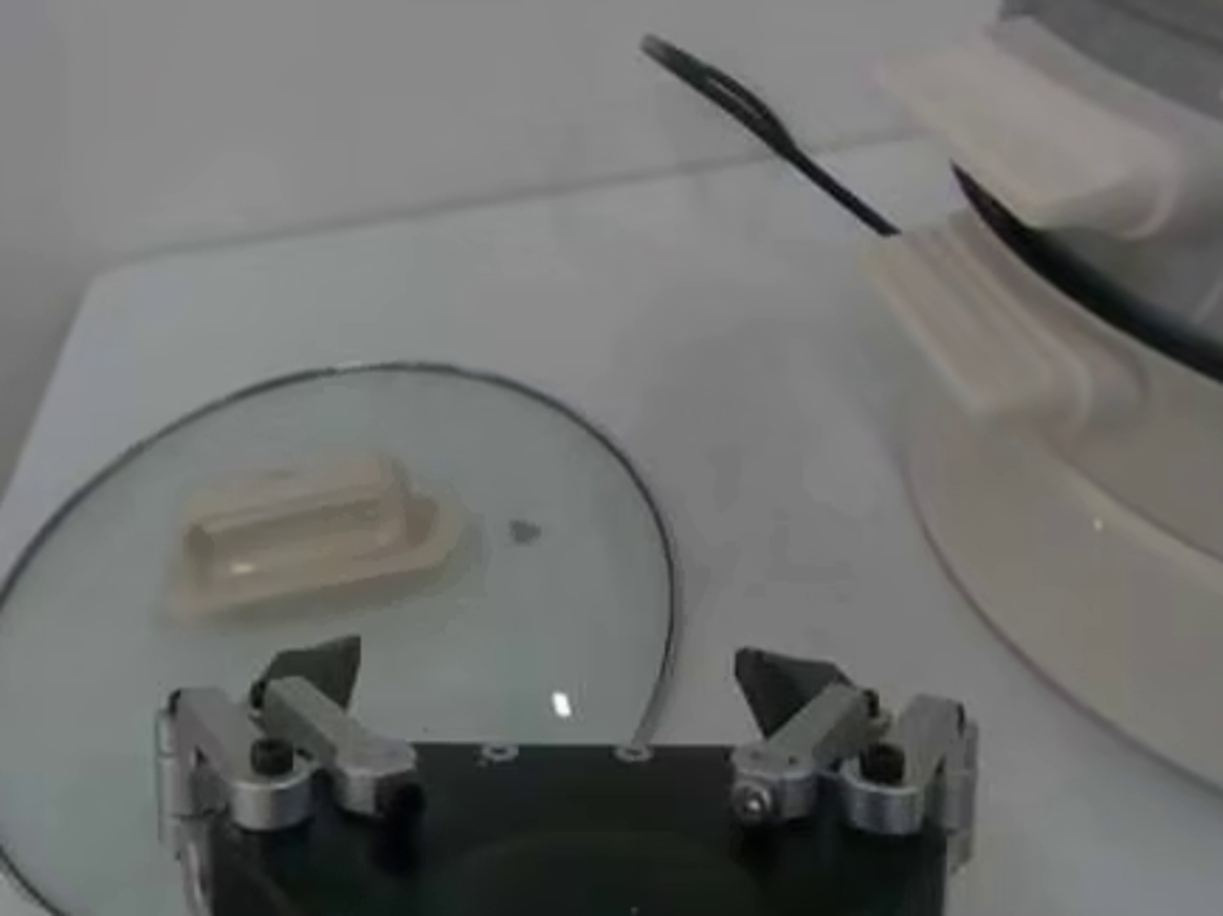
Question: How wide is the cream handle, so I know how far to open the claw (centimeters)? Reply in plain English.
Answer: Measured across, the cream handle comes to 4.5 cm.

Question: How long is the cream handle, as best you can tell (centimeters)? Reply in plain English.
Answer: Measured along its longest side, the cream handle is about 10.1 cm.

